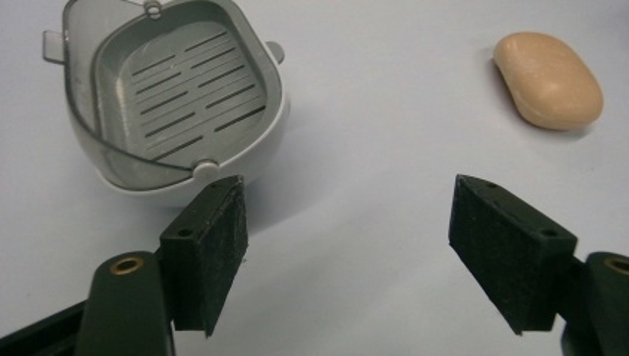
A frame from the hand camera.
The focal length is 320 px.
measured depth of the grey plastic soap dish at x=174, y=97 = 161 mm
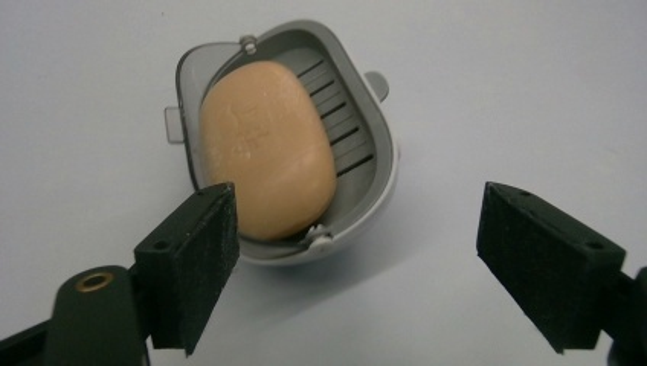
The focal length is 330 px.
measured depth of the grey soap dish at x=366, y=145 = 154 mm
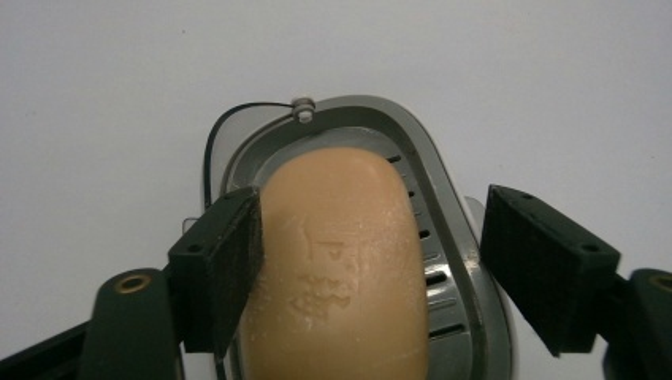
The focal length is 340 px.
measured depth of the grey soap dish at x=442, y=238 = 116 mm
